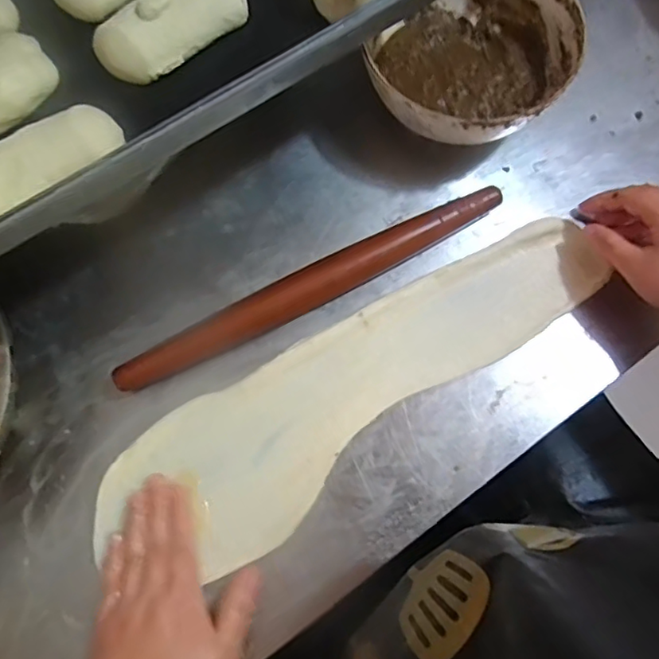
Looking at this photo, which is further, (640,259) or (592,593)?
(640,259)

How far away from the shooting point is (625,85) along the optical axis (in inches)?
20.42

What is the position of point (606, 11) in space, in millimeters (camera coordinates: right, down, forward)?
(270, -310, 541)

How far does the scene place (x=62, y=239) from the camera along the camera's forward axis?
0.501m

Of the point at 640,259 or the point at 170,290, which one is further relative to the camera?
the point at 170,290

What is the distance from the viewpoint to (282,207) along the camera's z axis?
0.499 m

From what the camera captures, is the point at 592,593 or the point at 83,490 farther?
the point at 83,490

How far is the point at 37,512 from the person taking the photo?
44.1cm

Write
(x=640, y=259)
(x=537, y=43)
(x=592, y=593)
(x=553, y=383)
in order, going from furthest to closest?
1. (x=537, y=43)
2. (x=553, y=383)
3. (x=640, y=259)
4. (x=592, y=593)

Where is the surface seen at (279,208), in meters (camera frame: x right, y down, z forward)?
(-0.043, -0.106, 0.499)

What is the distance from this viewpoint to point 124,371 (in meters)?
0.446

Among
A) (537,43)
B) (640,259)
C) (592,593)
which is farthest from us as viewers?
(537,43)

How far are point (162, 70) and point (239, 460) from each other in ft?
0.943

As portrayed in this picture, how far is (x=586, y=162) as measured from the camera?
0.504 m

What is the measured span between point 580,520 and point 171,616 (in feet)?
1.048

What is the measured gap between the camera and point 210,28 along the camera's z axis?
1.339ft

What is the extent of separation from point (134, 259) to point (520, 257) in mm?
327

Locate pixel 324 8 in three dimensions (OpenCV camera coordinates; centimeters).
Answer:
(-0.3, -23.5, 41.4)

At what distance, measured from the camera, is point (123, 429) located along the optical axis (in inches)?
17.87

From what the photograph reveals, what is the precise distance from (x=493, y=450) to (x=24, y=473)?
1.174 ft

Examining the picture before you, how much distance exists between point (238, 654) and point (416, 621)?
159 mm

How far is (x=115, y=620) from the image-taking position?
392mm

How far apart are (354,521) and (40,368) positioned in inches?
10.90
